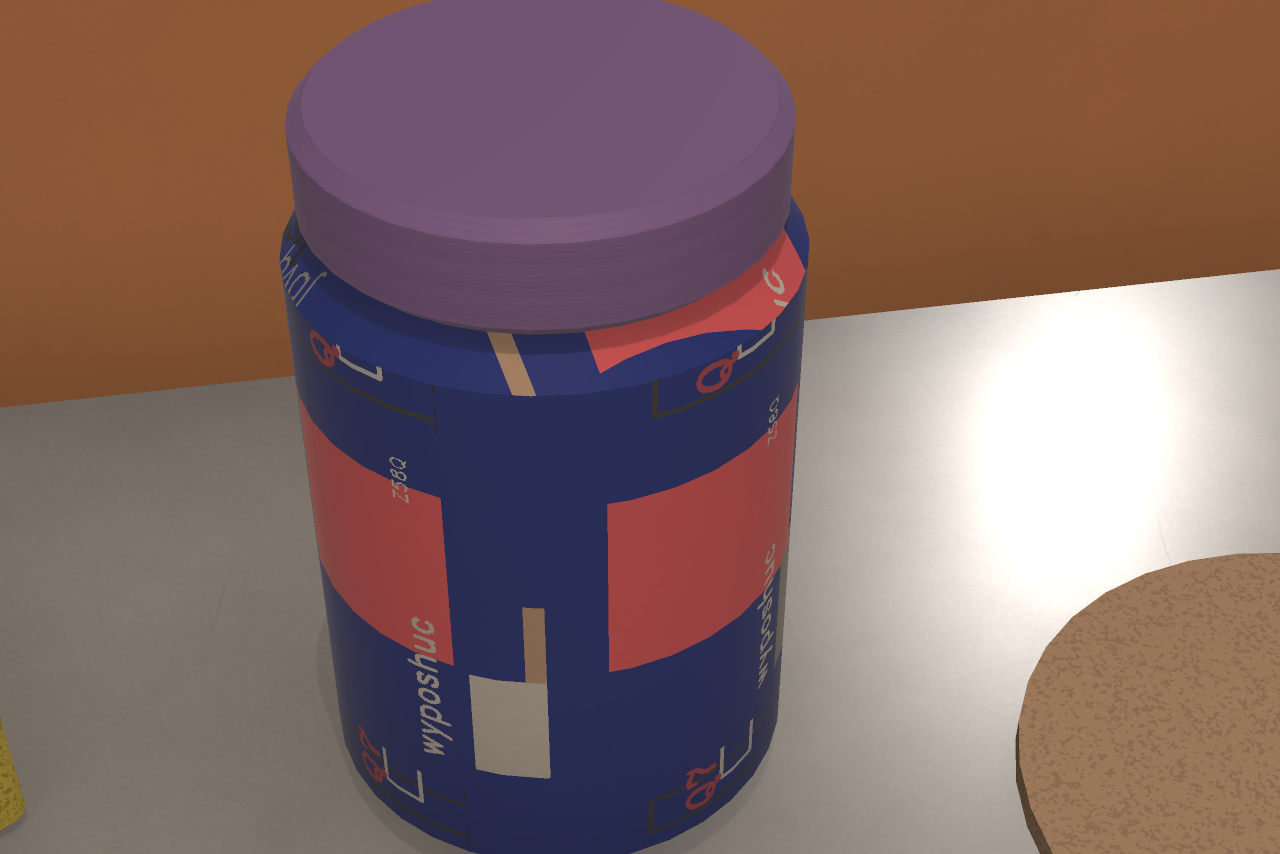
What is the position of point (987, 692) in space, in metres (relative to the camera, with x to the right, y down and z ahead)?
(0.053, 0.040, 0.296)

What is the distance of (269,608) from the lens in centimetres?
31.0

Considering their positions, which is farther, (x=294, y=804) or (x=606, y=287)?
(x=294, y=804)

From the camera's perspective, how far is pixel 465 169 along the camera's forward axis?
0.696 ft

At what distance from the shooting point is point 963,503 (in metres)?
0.330

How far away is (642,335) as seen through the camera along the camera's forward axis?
0.216 metres

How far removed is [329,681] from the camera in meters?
0.297

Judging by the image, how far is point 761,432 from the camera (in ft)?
0.767

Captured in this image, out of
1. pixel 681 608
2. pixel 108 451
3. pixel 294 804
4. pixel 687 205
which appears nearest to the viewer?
pixel 687 205

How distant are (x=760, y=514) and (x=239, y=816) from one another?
0.298 feet

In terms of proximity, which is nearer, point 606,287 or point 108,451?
point 606,287

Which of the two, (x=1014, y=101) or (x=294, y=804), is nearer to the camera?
(x=294, y=804)

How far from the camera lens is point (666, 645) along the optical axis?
0.242 metres

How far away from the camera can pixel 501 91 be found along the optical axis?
0.226m

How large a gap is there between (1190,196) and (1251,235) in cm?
1.8

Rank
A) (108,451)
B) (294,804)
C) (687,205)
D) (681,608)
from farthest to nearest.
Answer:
(108,451), (294,804), (681,608), (687,205)

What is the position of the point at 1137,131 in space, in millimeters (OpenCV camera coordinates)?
(92, -55, 361)

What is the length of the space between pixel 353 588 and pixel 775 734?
2.95 inches

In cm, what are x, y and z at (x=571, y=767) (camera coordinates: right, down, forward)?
(-0.9, 4.4, 25.1)

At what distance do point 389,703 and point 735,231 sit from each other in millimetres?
82

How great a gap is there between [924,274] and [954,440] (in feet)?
0.137

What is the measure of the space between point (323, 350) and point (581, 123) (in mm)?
39

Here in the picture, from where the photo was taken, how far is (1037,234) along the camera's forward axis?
37.1cm
